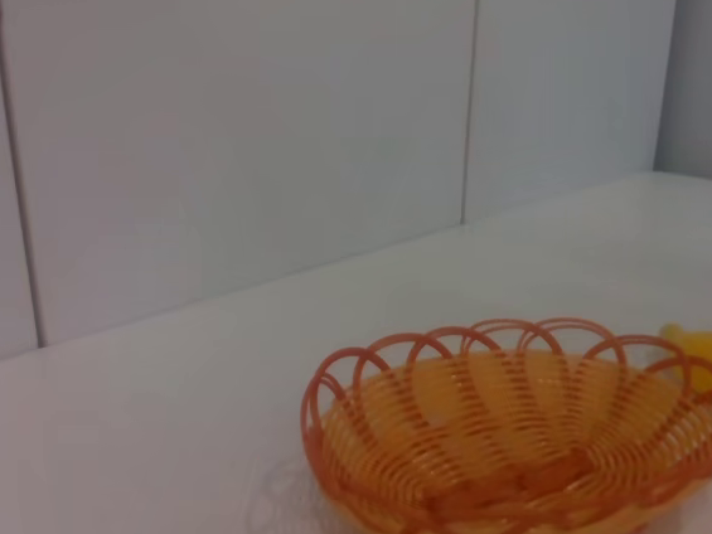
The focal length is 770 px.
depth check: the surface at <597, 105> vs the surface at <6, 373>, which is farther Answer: surface at <597, 105>
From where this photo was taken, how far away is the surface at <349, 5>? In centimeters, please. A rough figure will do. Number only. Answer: 54
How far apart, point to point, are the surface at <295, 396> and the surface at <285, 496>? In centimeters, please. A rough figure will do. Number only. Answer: 9
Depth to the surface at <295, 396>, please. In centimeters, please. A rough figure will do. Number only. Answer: 40
